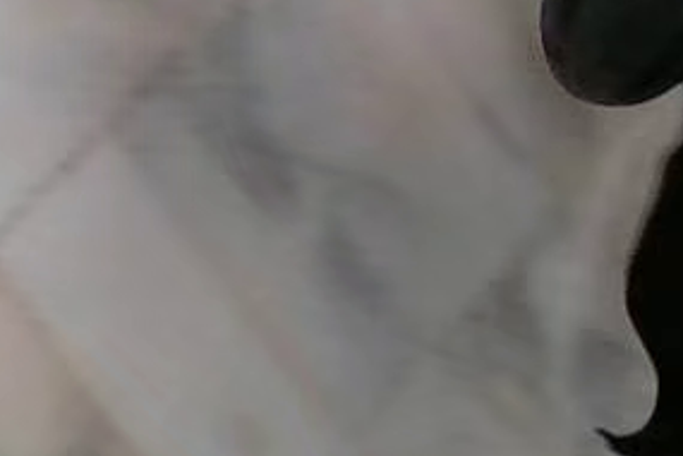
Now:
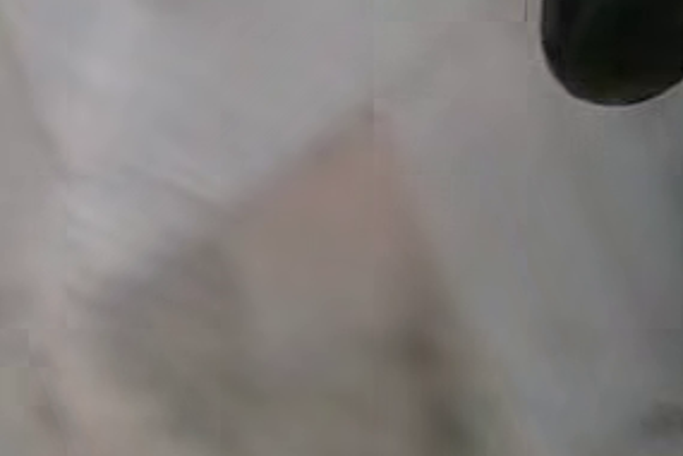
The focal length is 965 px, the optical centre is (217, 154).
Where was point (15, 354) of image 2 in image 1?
out of view
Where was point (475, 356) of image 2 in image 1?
out of view
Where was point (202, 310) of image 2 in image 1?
out of view
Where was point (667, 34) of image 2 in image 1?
on the gripper
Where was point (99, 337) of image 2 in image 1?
out of view
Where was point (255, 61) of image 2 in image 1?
out of view
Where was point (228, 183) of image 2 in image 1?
out of view
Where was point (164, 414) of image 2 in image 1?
out of view
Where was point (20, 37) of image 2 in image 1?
out of view
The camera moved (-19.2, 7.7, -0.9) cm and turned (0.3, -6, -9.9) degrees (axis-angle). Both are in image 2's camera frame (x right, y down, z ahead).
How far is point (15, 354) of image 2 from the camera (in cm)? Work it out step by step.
Match in image 1: out of view, so can't triangulate
Depth by eye ≈ 65.2 cm
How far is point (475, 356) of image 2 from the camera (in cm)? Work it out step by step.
Match in image 1: out of view, so can't triangulate
Depth by eye ≈ 67.7 cm
